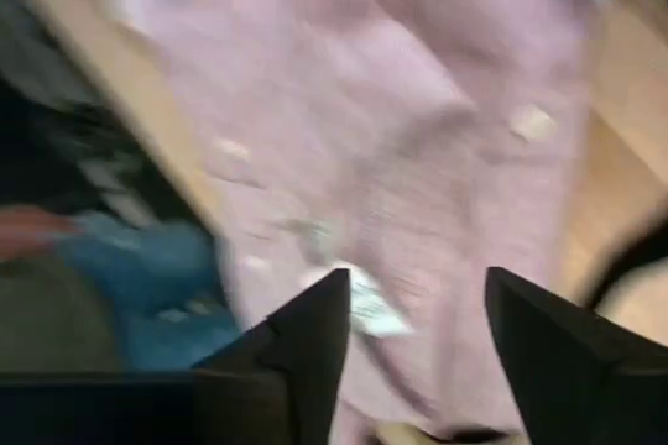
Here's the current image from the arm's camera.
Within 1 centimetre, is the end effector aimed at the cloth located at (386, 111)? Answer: Nope.
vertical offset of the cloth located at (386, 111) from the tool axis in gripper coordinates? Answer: 3.4 centimetres up.
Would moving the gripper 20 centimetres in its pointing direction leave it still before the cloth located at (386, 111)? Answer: Nope.
